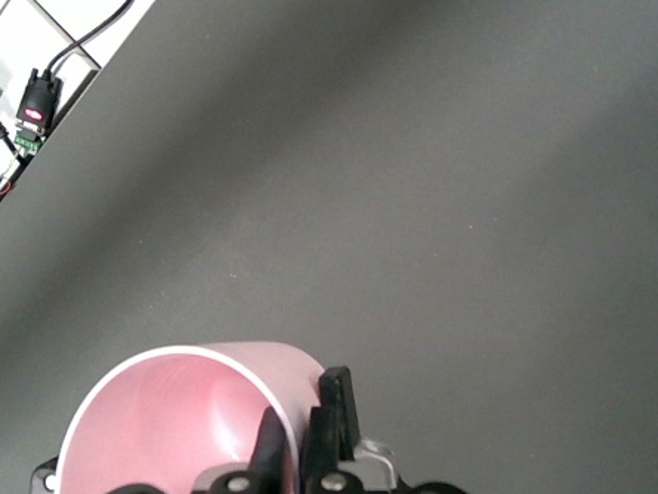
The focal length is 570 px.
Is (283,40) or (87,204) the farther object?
(87,204)

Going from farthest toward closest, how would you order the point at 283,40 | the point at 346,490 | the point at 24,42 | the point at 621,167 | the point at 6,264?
the point at 6,264, the point at 24,42, the point at 283,40, the point at 621,167, the point at 346,490

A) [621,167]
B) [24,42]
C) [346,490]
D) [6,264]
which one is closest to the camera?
[346,490]

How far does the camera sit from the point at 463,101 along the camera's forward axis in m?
0.519

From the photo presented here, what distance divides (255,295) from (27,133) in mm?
304

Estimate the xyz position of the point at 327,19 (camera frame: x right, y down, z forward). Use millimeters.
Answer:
(-2, -211, 531)

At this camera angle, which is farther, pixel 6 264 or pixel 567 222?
pixel 6 264

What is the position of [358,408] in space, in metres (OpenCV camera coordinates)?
(0.030, 0.168, 0.593)

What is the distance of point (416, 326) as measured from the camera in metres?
0.566

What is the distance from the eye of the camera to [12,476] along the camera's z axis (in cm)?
70.6

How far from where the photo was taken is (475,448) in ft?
1.891

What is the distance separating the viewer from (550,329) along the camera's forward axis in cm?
54.0

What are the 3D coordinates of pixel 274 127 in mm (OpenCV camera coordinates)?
(-54, -116, 560)

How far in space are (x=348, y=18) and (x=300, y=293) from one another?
269 mm

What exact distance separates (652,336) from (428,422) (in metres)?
0.226

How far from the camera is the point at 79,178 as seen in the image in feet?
2.012

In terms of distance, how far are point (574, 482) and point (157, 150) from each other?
21.10 inches

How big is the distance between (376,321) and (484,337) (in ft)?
0.347

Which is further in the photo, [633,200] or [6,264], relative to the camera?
[6,264]

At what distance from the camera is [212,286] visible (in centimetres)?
60.4

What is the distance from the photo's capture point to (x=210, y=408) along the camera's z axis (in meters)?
0.215

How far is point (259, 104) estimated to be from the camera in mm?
559

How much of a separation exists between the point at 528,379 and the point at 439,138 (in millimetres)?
247
